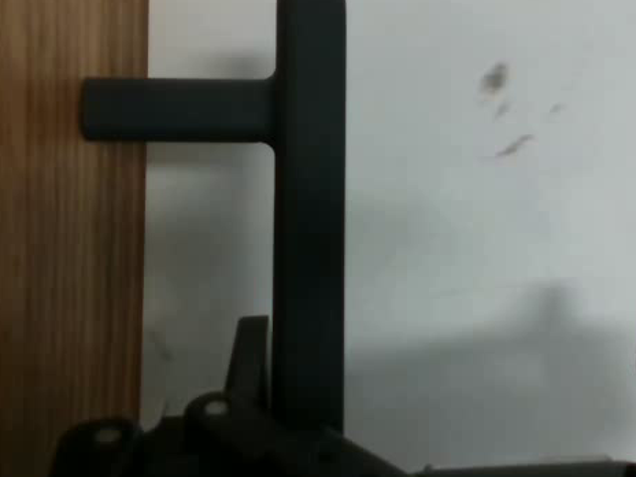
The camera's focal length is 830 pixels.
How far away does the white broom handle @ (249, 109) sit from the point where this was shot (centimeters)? White broom handle not found.
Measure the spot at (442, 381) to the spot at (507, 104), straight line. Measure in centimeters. 7.9
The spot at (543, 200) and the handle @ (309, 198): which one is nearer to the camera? handle @ (309, 198)
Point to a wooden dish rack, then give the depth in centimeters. Wooden dish rack not visible.
